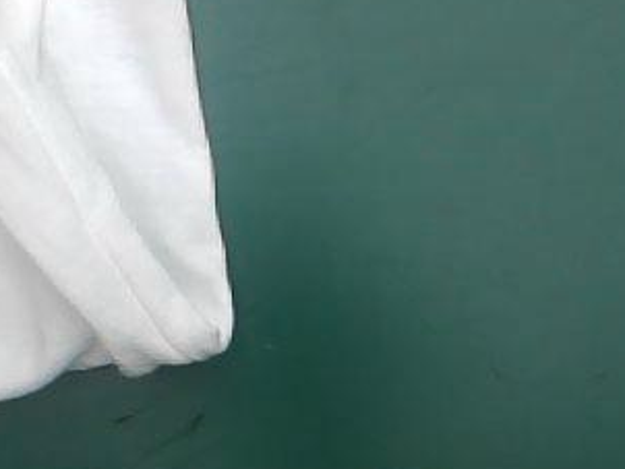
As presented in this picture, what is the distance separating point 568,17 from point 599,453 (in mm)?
110

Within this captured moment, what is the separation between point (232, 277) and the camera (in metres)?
0.26

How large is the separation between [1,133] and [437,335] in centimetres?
11.8

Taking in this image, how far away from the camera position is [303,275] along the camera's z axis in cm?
26.0

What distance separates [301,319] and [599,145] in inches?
3.37

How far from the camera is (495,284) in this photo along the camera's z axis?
263mm

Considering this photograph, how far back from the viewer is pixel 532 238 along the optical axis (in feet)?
0.86

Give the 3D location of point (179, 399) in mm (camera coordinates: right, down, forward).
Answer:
(-34, 43, 259)

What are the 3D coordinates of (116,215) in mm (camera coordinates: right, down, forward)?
(-46, -4, 239)

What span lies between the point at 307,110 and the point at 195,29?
0.113 ft

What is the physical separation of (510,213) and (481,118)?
0.082 ft

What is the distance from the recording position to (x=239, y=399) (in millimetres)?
260

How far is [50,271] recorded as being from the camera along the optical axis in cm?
23.0

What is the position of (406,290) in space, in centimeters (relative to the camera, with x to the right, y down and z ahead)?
(2.4, 1.4, 26.2)

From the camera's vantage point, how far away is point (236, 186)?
0.26m

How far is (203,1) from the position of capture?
257 mm

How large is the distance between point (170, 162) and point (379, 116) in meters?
0.05

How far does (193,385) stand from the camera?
0.851ft
